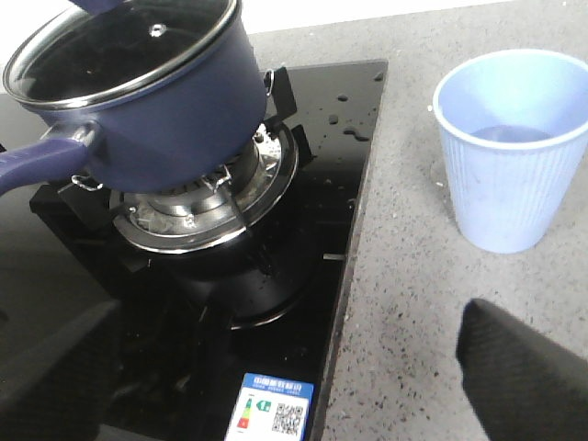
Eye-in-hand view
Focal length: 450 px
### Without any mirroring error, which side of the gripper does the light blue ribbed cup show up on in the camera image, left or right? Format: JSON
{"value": "right"}

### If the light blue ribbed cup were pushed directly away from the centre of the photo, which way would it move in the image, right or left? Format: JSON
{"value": "right"}

